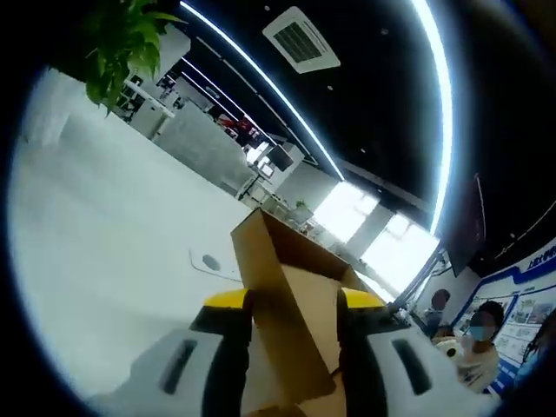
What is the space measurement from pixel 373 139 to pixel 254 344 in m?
3.45

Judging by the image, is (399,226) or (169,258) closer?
(169,258)

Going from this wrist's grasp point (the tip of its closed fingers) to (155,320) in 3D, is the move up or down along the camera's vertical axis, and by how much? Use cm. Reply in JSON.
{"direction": "down", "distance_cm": 6.8}

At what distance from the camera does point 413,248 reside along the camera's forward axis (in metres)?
3.61

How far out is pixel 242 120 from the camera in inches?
112.67

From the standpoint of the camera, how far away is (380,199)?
183.02 inches

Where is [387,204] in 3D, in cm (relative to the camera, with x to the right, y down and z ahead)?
(259.4, -17.6, 448.9)

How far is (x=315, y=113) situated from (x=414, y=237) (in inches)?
145.18

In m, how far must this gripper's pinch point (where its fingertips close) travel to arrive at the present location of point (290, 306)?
0.02

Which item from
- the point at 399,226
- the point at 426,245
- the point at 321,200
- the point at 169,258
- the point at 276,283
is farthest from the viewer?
the point at 321,200

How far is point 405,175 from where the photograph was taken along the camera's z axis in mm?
3072

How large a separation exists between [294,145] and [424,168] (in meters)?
4.18

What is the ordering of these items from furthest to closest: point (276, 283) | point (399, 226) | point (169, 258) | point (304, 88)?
point (399, 226) > point (304, 88) > point (169, 258) > point (276, 283)

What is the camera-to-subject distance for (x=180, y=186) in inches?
19.11

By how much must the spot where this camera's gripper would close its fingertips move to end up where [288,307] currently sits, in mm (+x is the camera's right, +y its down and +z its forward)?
(1, 11, -19)

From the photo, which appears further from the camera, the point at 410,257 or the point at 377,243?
the point at 377,243

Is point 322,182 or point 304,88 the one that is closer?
point 304,88

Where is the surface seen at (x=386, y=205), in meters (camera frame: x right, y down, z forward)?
(2.560, -0.152, 4.480)

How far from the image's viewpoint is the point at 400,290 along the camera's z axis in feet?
10.99

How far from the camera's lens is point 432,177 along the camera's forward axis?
243.6 cm

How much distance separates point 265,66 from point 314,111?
4.637 feet

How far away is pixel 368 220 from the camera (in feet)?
15.07

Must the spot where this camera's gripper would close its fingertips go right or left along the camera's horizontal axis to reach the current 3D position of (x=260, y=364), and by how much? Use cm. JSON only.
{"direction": "left", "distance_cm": 3.8}

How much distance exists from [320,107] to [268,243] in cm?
365.5

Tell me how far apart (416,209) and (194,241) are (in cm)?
465.2

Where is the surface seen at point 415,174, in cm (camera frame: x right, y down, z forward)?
(230.4, -68.3, 277.7)

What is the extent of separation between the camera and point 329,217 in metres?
5.15
